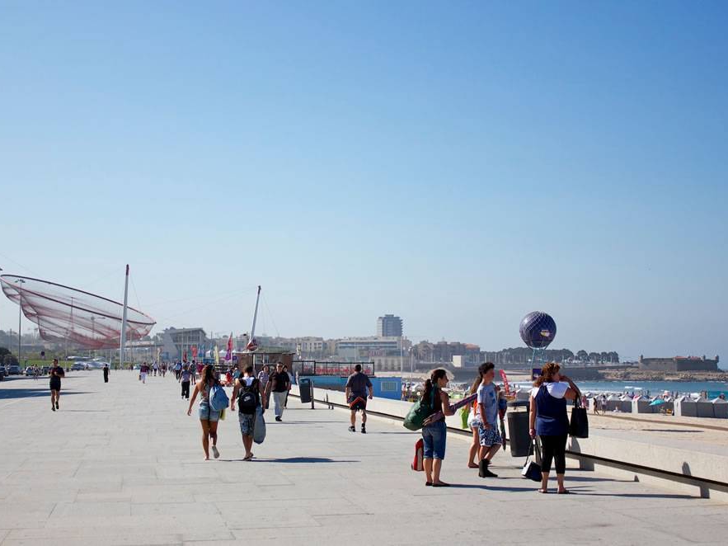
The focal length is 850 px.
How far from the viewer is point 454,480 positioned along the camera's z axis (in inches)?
425

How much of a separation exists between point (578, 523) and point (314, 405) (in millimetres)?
22424

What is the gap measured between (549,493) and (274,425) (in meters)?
11.5

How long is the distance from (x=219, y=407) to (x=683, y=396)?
68.2 m

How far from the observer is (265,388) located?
73.2 feet

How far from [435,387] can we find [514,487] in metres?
1.53

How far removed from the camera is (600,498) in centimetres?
937

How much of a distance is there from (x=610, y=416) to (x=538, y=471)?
40.9m

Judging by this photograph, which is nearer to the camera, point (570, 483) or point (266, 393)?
point (570, 483)

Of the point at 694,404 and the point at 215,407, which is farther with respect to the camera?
the point at 694,404

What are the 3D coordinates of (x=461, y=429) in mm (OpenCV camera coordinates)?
(1862, 2992, 16175)

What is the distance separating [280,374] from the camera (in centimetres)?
2201

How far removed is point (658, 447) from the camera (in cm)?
1015

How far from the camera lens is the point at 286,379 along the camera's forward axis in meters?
22.5

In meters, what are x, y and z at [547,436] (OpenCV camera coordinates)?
(2.09, 1.86, 9.59)

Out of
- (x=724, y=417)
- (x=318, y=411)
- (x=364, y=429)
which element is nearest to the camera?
(x=364, y=429)

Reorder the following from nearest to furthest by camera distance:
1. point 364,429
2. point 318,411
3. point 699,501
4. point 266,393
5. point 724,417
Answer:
1. point 699,501
2. point 364,429
3. point 266,393
4. point 318,411
5. point 724,417

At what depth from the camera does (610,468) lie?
36.8 ft

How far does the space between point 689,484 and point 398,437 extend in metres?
8.18

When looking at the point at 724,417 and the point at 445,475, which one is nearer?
the point at 445,475

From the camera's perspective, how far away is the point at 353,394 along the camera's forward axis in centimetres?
1794

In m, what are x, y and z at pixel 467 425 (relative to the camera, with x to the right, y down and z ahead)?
(1.89, 2.80, 15.49)

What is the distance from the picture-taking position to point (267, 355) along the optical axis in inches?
2409
